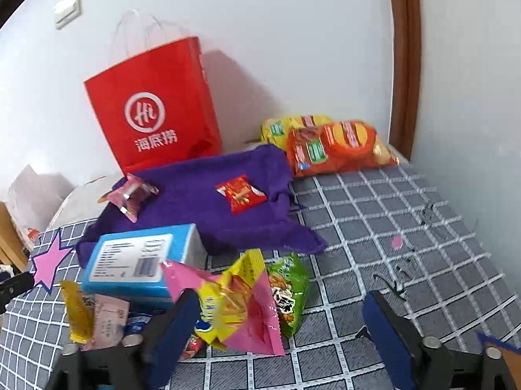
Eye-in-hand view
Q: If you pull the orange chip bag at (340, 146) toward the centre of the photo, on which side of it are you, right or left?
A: Left.
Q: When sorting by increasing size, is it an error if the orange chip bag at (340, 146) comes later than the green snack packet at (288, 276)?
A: No.
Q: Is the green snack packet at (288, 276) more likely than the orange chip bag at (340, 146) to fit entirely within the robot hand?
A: Yes.
